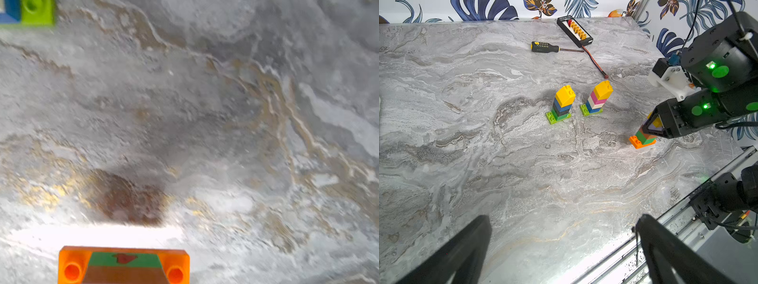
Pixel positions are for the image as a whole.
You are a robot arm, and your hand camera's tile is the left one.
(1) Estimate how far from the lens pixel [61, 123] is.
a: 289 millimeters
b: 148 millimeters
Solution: b
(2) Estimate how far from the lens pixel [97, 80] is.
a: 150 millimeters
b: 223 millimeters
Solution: a
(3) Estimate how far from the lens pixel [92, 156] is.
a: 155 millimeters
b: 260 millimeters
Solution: a
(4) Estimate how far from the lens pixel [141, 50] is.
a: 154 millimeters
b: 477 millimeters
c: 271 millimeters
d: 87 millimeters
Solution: a
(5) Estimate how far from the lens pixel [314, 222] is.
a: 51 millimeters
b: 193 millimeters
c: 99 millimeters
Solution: b
